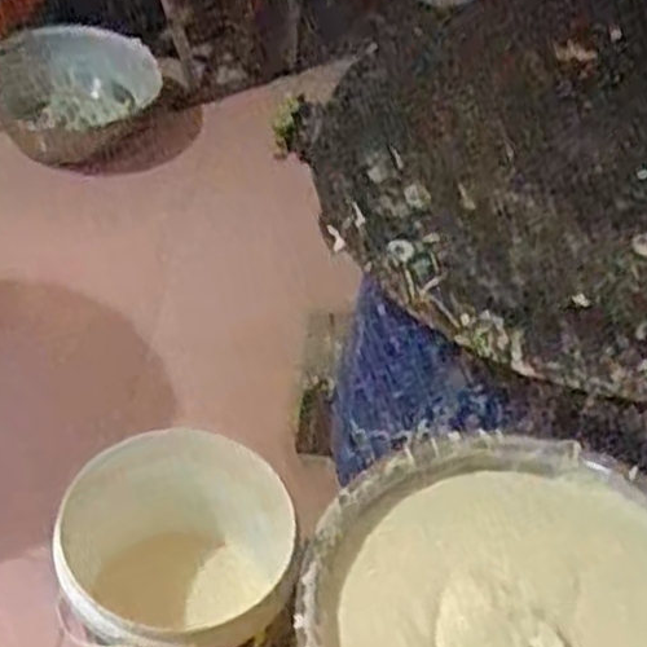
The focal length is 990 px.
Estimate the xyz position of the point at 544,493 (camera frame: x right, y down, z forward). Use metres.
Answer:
(0.202, 0.157, 0.920)

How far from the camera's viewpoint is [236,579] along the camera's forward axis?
1.46m

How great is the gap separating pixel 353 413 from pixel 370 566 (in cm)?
37.2

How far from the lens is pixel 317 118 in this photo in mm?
1183

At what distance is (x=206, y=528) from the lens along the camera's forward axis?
1.44 metres

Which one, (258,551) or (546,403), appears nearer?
(546,403)

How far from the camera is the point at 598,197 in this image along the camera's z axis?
1020mm

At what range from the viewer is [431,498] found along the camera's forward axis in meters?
0.91

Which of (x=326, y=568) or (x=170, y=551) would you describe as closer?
(x=326, y=568)

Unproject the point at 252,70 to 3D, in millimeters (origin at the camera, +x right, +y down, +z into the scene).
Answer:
(-171, -597, 2425)

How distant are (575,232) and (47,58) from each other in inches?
62.22

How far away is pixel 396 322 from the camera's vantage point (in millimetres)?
1097

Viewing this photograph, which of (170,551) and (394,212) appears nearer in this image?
(394,212)

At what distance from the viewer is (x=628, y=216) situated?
997 millimetres

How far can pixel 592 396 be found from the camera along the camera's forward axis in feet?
3.08

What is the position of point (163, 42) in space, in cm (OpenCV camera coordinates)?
(-37.3, -64.8, 235.3)

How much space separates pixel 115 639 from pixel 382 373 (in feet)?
1.49

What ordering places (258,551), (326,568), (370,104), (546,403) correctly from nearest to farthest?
(326,568) → (546,403) → (370,104) → (258,551)

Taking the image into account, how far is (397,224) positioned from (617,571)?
386 mm

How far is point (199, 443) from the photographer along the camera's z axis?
4.553 feet

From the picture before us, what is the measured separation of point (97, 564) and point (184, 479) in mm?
202

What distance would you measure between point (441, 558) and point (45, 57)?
176.3 centimetres

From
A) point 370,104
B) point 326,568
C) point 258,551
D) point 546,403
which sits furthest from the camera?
point 258,551
